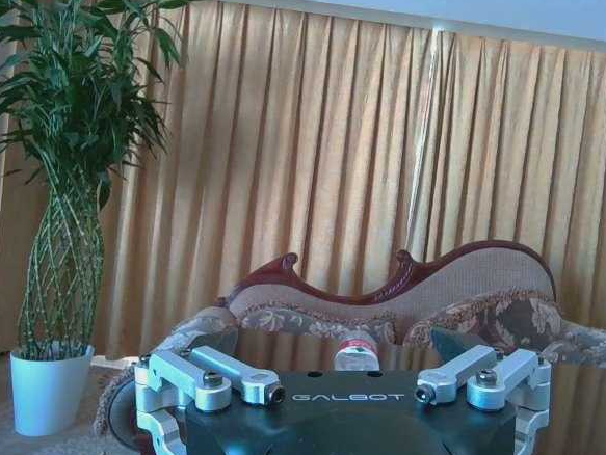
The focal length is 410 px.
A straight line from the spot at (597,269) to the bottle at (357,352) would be 2.722 m long.
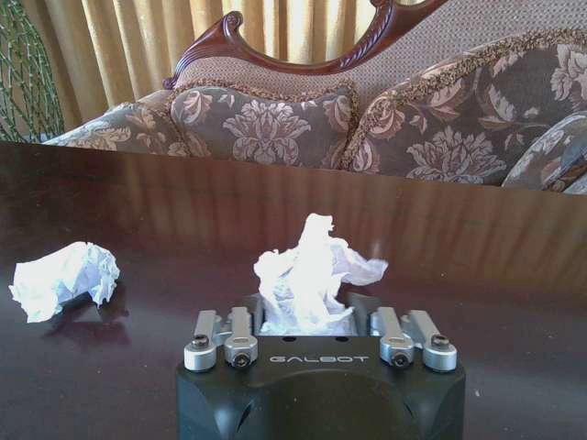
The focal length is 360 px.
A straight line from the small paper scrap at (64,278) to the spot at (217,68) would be 1.415 m long.
